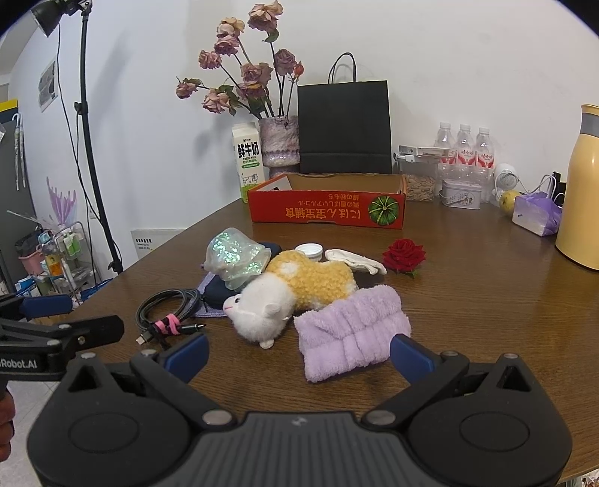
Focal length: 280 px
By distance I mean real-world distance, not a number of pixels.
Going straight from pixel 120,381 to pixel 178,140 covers 108 centimeters.
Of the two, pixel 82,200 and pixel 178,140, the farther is pixel 82,200.
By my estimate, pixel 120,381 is 7 centimeters from the camera.
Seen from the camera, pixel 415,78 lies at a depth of 60 centimeters.
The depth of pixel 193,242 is 52 centimeters.
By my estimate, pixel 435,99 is 61 centimeters from the camera.
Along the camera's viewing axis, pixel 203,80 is 77 centimeters out.
